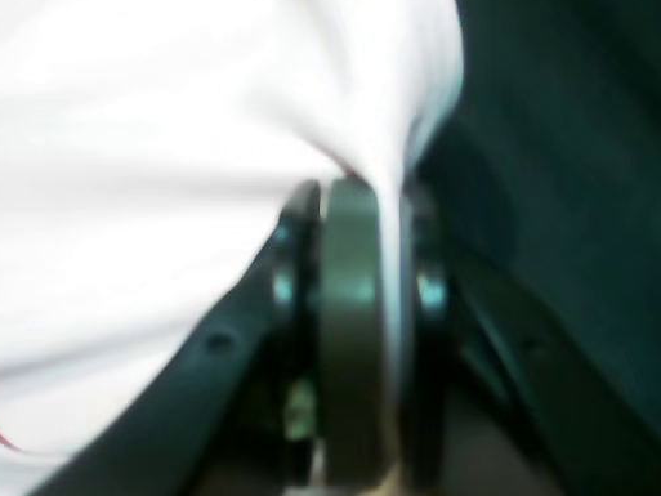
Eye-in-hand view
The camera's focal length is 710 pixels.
* **the spot at pixel (583, 251) camera distance:** 6.4 inches
* **distant one of the spot at pixel (98, 114), the spot at pixel (545, 433):** The spot at pixel (98, 114)
* **depth reading for the spot at pixel (191, 238):** 6.1 inches
* **depth of the spot at pixel (148, 451):** 2.7 inches
* **camera-to-spot at pixel (311, 313) distance:** 3.8 inches
* **distance between the spot at pixel (98, 114) and the spot at pixel (613, 481):** 5.6 inches
* **the spot at pixel (613, 481) depth (from camera):** 2.4 inches
